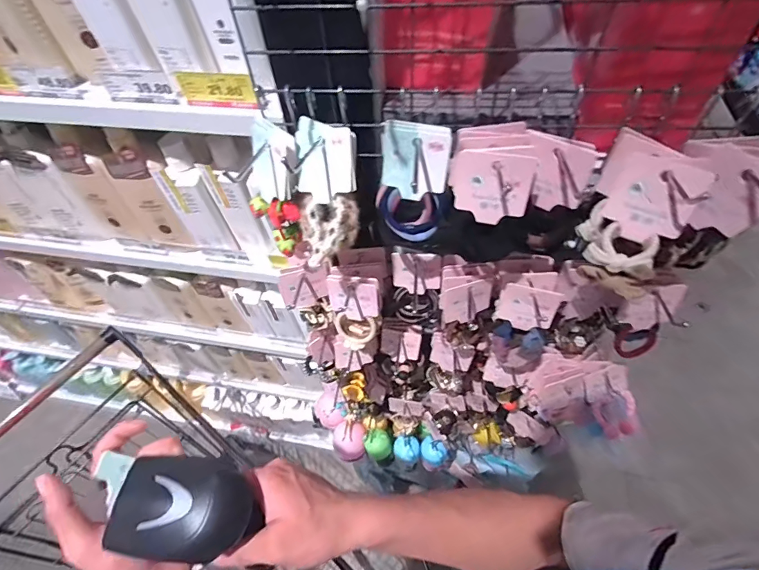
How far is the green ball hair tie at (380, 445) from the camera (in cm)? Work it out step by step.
Edge pixels: (378, 428), (378, 462)
Real size ≈ 6.8 cm
Size in the image = 462 - 428 = 34 px
Focal length ≈ 400 px
Distance = focal length · real size / size in the image = 400 · 6.8 / 34 = 80.0 cm
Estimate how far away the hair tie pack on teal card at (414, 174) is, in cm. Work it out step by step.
Edge pixels: (419, 123), (411, 242)
Real size ≈ 10.4 cm
Size in the image = √((419 - 411)² + (242 - 123)²) = 119 px
Distance = focal length · real size / size in the image = 400 · 10.4 / 119 = 35.0 cm
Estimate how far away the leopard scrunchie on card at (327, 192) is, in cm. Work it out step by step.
Edge pixels: (305, 116), (316, 268)
Real size ≈ 13.1 cm
Size in the image = √((316 - 305)² + (268 - 116)²) = 152 px
Distance = focal length · real size / size in the image = 400 · 13.1 / 152 = 34.5 cm
